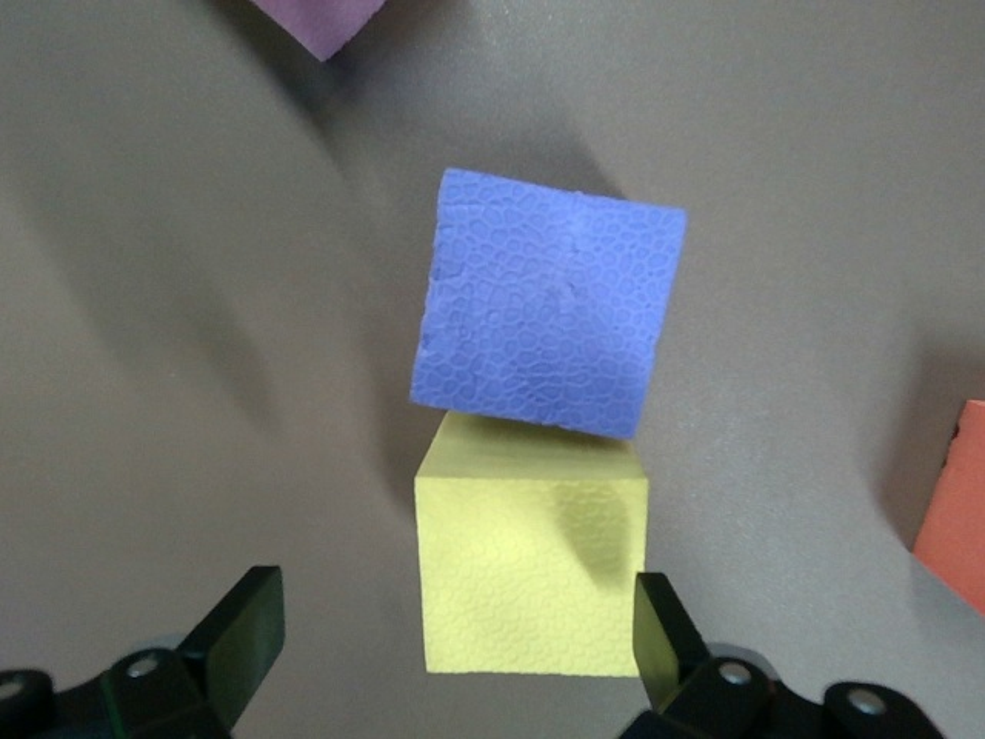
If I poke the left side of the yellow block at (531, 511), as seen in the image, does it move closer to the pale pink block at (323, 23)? no
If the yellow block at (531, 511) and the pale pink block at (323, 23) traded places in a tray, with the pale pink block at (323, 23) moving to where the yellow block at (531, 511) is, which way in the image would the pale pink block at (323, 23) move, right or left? right
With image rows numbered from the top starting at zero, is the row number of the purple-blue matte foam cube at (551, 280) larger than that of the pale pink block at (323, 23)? yes
